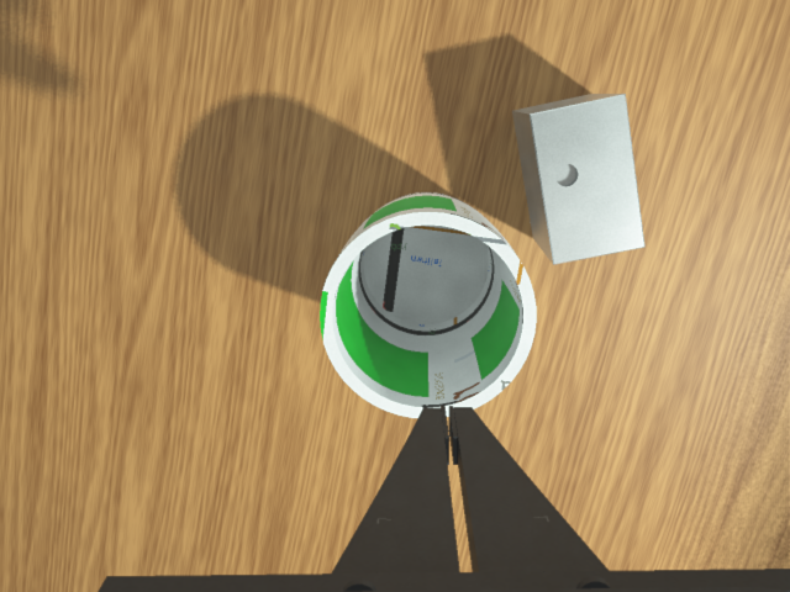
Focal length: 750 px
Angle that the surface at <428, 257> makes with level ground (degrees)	0°
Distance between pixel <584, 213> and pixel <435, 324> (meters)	0.100 m
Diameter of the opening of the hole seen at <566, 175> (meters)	0.009 m
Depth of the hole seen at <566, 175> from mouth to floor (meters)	0.004 m
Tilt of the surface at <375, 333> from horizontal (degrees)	86°
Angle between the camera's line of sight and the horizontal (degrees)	75°
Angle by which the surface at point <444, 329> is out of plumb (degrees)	6°
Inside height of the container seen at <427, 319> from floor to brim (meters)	0.090 m
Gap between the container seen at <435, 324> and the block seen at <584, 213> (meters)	0.014 m
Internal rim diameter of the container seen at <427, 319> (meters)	0.070 m
